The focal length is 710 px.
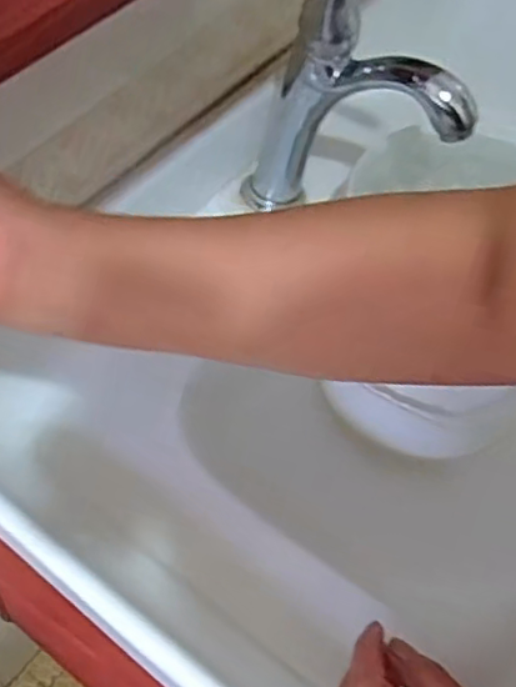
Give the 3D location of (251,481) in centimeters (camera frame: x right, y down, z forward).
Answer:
(-0.5, 10.1, 51.3)

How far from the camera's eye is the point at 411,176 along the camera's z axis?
0.653m

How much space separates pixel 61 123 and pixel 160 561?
0.955ft

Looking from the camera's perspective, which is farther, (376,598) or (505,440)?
(505,440)

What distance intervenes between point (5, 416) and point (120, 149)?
0.217 meters

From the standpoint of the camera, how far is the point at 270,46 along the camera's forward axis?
0.685 meters

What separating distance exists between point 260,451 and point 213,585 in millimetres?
109

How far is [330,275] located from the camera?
1.046 ft

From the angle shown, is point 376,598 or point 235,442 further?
point 235,442

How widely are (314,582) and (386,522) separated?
2.86 inches

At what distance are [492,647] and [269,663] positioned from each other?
5.68 inches

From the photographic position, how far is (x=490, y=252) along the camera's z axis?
1.000ft

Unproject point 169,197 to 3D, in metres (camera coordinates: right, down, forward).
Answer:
(-0.078, -0.120, 0.624)

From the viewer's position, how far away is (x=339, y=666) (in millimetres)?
430

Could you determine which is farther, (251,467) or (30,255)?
(251,467)

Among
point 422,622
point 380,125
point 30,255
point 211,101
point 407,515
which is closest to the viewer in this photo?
point 30,255

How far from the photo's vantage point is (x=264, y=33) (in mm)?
660

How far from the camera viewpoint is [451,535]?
510 mm

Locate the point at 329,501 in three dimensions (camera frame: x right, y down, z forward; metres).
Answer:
(0.050, 0.115, 0.517)

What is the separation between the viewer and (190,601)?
43.6cm

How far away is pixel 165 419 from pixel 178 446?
0.023 metres

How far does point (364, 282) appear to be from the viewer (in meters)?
0.318

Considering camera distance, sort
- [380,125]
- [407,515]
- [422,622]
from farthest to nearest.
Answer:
[380,125] → [407,515] → [422,622]
